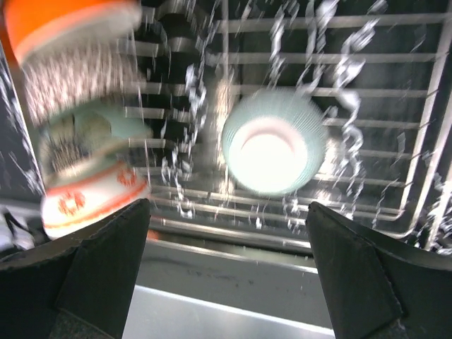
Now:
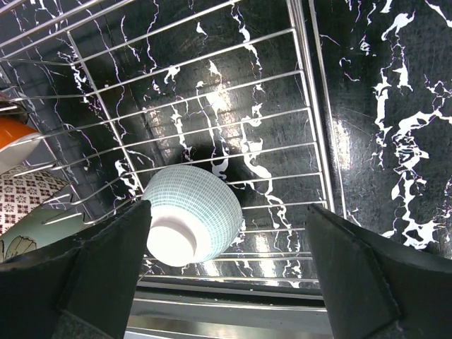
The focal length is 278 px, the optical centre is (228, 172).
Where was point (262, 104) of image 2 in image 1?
[377, 23]
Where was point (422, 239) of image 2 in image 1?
out of view
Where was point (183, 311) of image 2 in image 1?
[200, 261]
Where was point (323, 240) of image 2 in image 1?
on the gripper
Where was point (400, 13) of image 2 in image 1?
out of view
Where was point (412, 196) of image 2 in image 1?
out of view
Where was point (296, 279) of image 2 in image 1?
hidden
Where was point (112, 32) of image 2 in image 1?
out of view
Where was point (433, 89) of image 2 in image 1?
out of view
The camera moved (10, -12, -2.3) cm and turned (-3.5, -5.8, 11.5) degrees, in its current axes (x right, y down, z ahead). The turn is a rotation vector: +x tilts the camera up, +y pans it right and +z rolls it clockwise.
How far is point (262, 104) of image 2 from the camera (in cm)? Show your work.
Same point in image 1: (377, 23)
Lens distortion: small
Corrected for the turn = (377, 23) rotated by (3.5, 5.8, -11.5) degrees = (384, -42)
Disparity in y = -42 - 104 = -146 px
Pixels from centre = -42 - 172 = -214 px
Depth = (focal length · move down - pixels from centre · move ahead) / disparity = (278 · (-12) - (-214) · (-2.3)) / (-146) = (-3336 - 492.2) / (-146) = -3828.2 / (-146) = 26.2 cm
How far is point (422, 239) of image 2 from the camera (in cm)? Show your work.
Same point in image 1: out of view, so can't triangulate
Depth ≈ 27.3 cm
